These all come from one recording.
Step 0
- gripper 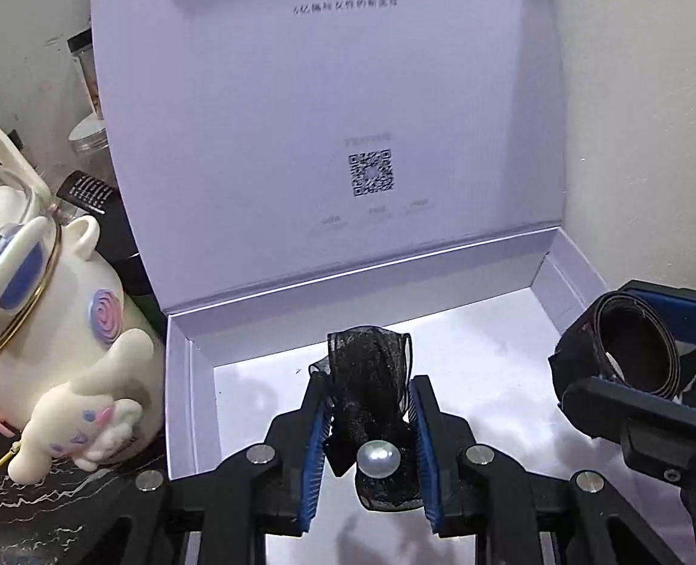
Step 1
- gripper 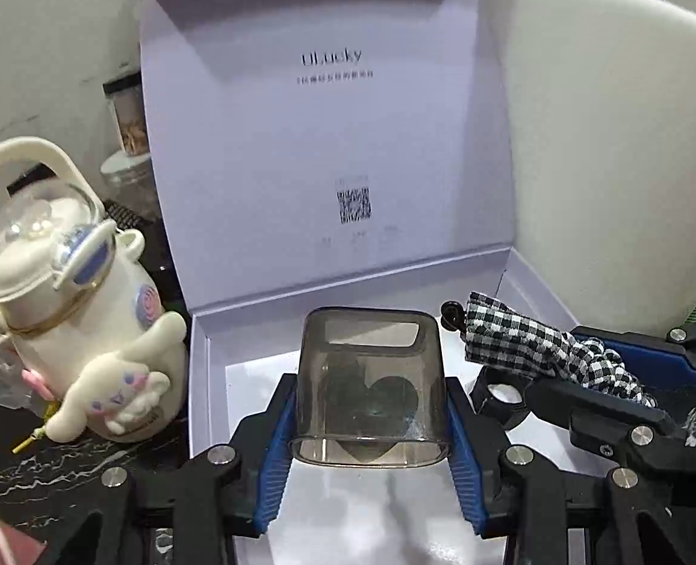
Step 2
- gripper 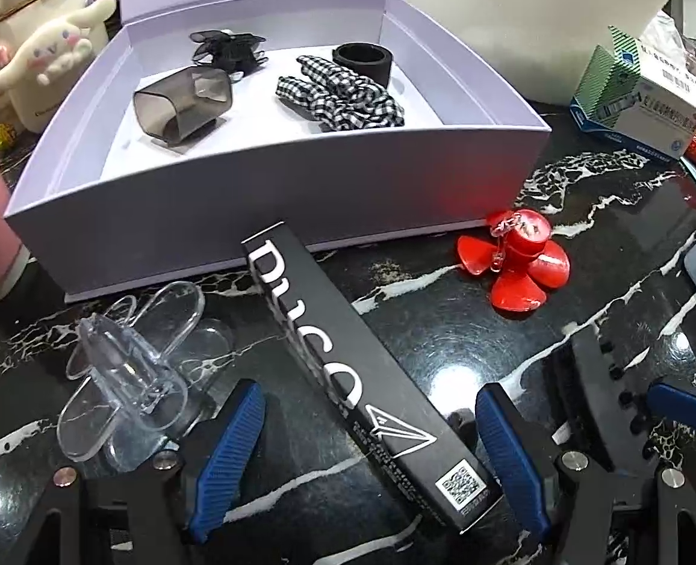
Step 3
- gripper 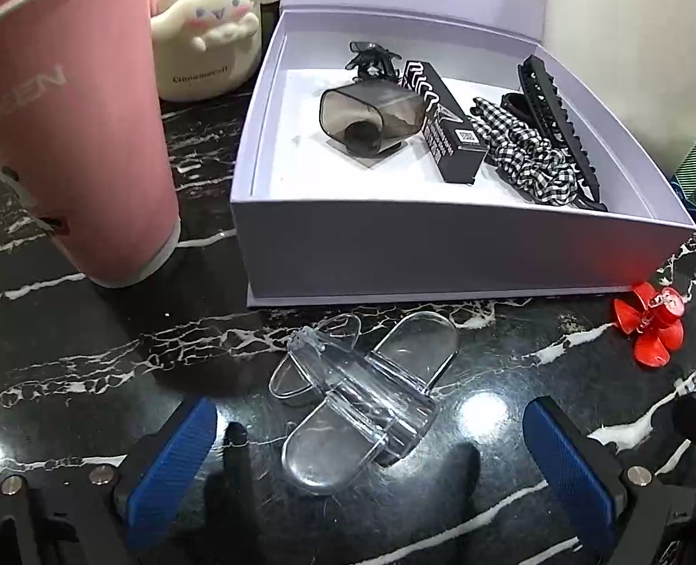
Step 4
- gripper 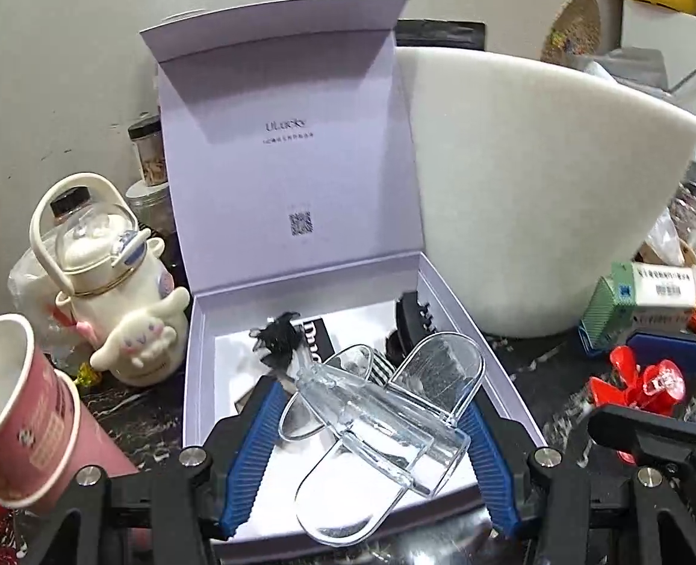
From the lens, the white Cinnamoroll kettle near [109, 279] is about 0.236 meters away.
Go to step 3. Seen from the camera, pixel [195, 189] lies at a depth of 0.189 meters.
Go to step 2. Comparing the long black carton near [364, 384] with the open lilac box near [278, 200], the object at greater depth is the open lilac box.
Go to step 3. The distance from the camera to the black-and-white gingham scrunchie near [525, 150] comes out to 0.192 meters.
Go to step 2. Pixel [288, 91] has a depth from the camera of 0.201 meters.
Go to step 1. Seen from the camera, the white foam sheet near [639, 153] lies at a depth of 0.152 meters.
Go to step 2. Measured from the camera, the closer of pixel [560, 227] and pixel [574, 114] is pixel [560, 227].
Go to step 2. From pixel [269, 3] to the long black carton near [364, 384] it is 0.288 meters.
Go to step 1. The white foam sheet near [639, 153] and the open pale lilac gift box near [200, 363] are 0.284 meters apart.
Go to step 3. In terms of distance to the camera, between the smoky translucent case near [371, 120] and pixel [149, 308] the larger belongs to the smoky translucent case near [371, 120].
